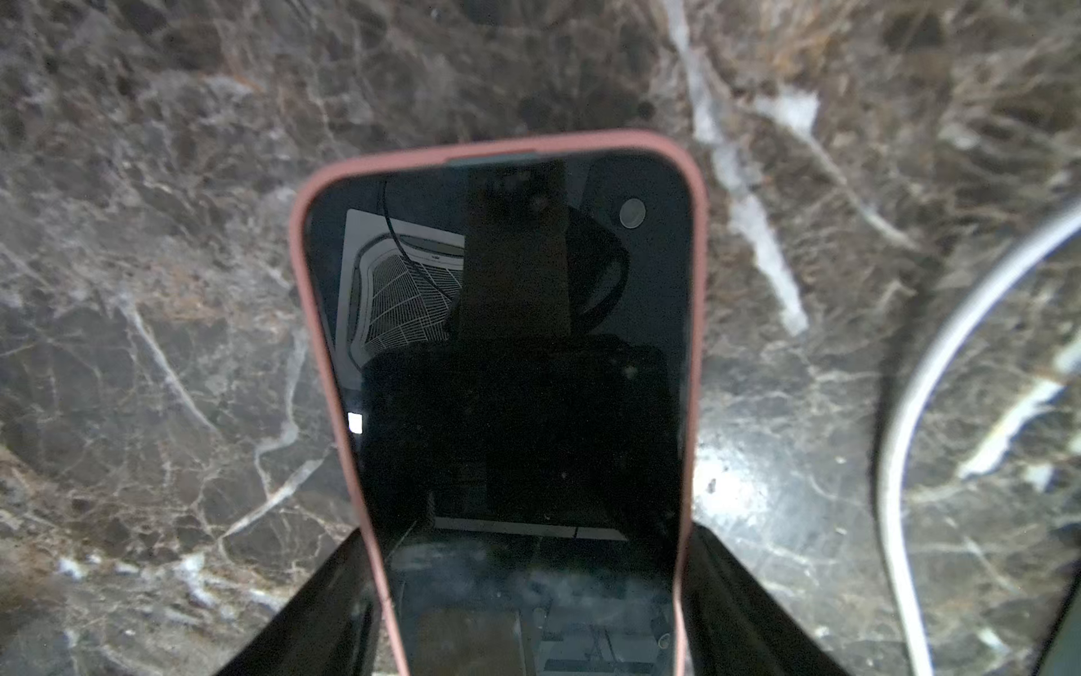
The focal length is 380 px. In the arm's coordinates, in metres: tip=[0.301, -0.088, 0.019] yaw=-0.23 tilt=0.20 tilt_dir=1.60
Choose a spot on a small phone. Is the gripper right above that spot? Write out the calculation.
Small phone: at (514, 351)
Where the gripper would land: (531, 542)
Offset right in the picture ≈ -0.004 m
Offset up in the picture ≈ 0.047 m
Picture right, in the arm's axes = (cos(yaw), sin(yaw)) = (cos(-0.23), sin(-0.23)) = (0.974, -0.228)
Picture up, in the arm's axes = (-sin(yaw), cos(yaw)) = (0.228, 0.974)
Move = offset right * picture right + offset up * picture up = -0.004 * (0.974, -0.228) + 0.047 * (0.228, 0.974) = (0.007, 0.047) m
Goal = tip + move = (0.301, -0.088) + (0.007, 0.047) = (0.308, -0.041) m
Length of the move = sqrt(0.007^2 + 0.047^2) = 0.048 m
Lined up (within 0.02 m)? 0.048 >= 0.02, so no
